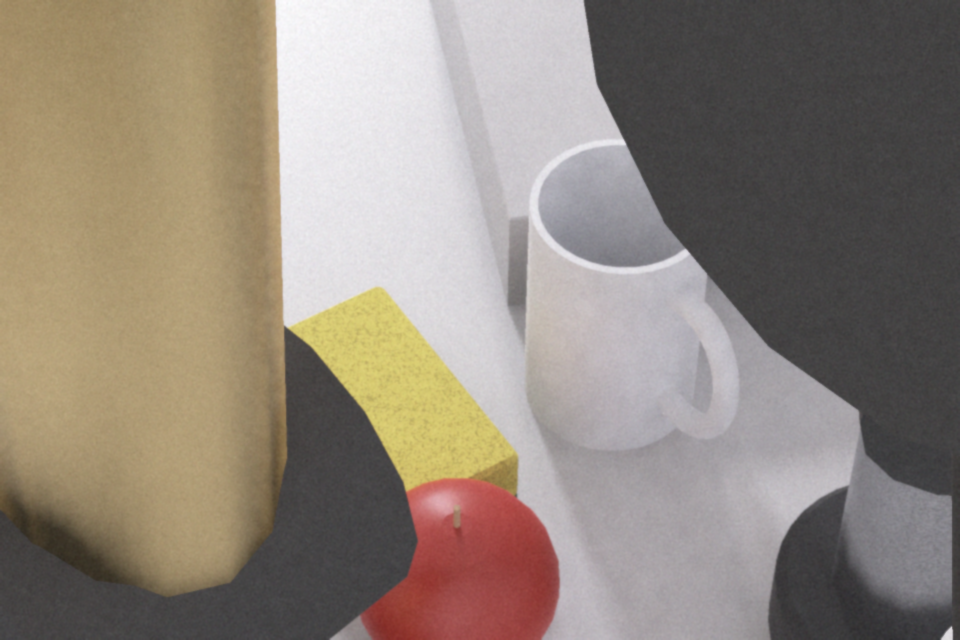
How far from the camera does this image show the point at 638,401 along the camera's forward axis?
96.8 cm

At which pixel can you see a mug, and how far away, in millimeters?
[616, 320], 930 millimeters

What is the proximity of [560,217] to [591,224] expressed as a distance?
1.9 centimetres

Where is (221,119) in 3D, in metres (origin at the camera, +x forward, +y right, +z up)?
(0.560, -0.058, 0.045)

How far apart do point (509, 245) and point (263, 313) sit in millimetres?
386

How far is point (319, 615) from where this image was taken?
28.71 inches

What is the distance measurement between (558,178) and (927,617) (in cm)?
21.6

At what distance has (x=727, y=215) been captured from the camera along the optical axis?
0.371m

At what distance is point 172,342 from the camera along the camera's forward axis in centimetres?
60.7

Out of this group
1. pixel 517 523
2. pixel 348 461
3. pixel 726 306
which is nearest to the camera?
pixel 348 461

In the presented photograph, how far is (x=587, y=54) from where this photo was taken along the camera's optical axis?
1.060 m

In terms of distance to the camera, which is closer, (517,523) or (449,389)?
(517,523)

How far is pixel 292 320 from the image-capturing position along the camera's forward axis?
1033mm

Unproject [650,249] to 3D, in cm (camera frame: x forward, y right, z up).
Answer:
(99.2, 6.8, 2.8)

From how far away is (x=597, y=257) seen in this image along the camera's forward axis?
1001mm

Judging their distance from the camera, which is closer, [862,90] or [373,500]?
[862,90]

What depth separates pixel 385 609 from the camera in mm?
881

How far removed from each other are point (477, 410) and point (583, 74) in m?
0.170
